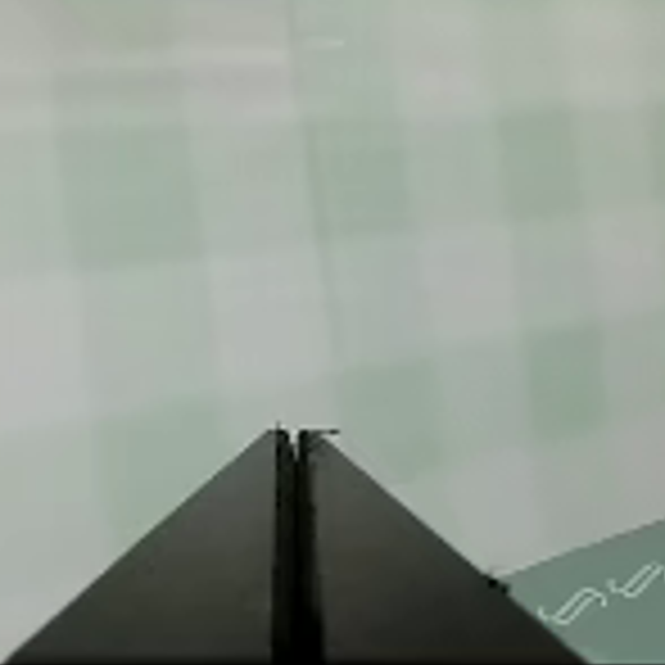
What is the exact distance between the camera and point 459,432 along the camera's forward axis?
358 mm

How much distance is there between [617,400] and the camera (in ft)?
1.31

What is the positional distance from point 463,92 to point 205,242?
11.2cm

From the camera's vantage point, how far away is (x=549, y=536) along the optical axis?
377mm

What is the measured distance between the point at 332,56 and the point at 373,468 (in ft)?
0.42

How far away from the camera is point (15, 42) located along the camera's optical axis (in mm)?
284

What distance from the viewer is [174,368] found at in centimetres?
30.5

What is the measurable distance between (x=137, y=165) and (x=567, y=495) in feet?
0.62

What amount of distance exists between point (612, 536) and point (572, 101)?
0.516 ft

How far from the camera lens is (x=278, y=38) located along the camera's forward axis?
12.91 inches

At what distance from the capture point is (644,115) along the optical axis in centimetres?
41.5

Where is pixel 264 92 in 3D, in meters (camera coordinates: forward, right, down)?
(0.325, -0.020, -0.072)

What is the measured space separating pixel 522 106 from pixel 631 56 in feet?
0.20

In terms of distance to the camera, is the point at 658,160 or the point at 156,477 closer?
the point at 156,477

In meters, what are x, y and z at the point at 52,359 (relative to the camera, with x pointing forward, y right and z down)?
(0.286, -0.074, 0.007)

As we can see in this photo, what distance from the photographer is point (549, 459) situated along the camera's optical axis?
37.9cm

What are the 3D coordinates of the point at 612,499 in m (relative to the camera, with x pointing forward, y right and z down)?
(0.394, 0.101, 0.060)

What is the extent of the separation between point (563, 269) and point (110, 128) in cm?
17.2

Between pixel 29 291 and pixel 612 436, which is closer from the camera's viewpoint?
pixel 29 291

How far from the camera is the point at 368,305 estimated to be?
341 millimetres
